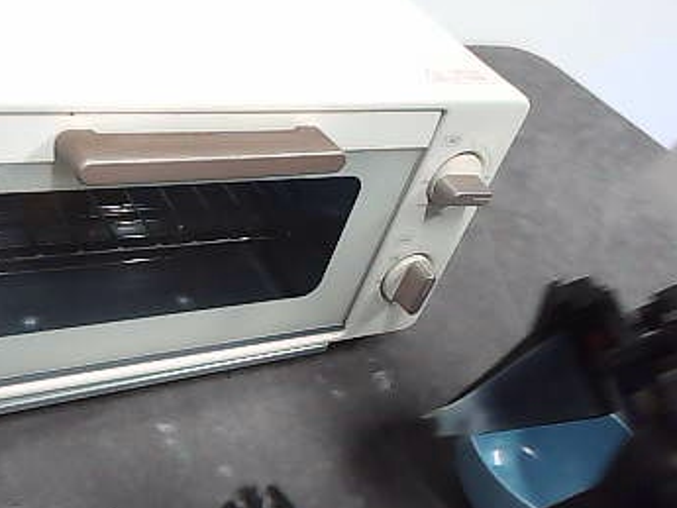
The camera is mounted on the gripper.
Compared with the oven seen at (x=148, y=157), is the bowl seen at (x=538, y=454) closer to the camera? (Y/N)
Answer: N
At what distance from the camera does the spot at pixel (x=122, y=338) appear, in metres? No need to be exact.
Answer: Looks like 0.48 metres.
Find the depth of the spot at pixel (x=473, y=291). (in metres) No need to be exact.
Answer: Estimated at 0.74 metres.
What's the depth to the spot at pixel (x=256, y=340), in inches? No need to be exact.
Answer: 22 inches or so.
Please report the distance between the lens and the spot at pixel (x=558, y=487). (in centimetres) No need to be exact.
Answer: Close to 55 centimetres.
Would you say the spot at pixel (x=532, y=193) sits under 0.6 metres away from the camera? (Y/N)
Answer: N
